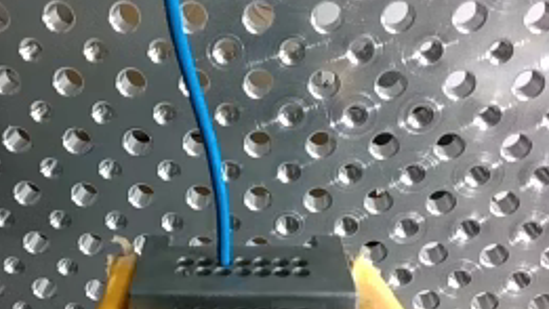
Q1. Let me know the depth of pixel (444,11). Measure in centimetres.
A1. About 18.9 centimetres.

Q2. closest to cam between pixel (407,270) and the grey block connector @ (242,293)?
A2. That would be the grey block connector @ (242,293).

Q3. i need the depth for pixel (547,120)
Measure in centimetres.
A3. The depth is 20.2 centimetres.

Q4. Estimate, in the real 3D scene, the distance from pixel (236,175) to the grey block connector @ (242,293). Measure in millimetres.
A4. Straight line: 102 millimetres.

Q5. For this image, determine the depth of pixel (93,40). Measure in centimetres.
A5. It's roughly 19.3 centimetres from the lens.

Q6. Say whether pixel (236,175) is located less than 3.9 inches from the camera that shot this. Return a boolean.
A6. False

